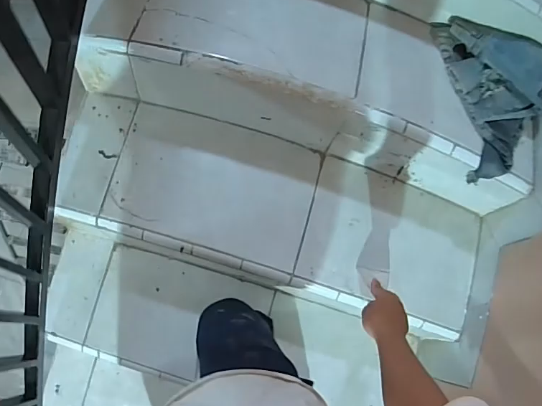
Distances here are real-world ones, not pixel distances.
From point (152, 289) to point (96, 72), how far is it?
0.506 meters

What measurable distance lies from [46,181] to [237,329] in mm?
408

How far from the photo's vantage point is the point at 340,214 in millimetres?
881

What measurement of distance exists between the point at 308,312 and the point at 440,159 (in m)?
0.470

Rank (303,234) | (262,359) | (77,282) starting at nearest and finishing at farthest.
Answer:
(262,359) → (303,234) → (77,282)

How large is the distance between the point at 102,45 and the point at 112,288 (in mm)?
555

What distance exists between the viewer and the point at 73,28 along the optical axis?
2.049 ft

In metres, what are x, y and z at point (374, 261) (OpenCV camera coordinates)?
(0.212, 0.110, 0.881)

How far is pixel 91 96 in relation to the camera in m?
0.891

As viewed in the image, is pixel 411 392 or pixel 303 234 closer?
pixel 411 392

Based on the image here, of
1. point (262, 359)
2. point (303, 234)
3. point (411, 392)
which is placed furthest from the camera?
point (303, 234)

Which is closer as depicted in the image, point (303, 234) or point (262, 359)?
point (262, 359)

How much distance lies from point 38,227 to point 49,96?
0.773 feet

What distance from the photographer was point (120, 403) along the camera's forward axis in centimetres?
104.4

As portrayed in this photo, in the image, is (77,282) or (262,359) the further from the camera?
(77,282)

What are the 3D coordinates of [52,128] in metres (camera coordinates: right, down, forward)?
(-0.349, -0.136, 0.661)

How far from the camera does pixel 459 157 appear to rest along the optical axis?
773 mm

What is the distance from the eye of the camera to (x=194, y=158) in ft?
2.876

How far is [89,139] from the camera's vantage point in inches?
33.99

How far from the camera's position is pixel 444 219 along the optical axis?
92.1 cm

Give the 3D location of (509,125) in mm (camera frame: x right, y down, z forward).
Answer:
(468, -170, 765)

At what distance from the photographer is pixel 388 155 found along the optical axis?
85.3cm

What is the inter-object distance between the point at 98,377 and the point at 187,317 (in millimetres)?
348
